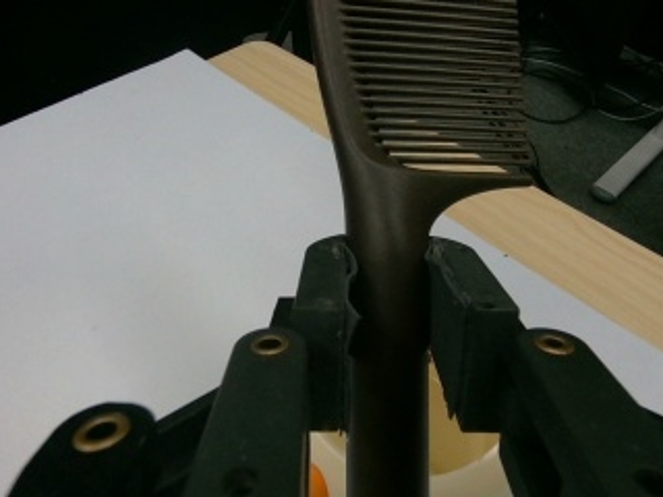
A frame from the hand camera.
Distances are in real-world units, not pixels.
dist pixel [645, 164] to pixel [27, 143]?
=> About 58.0 in
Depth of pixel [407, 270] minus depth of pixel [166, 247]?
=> About -9.0 in
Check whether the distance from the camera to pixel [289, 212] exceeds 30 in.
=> No
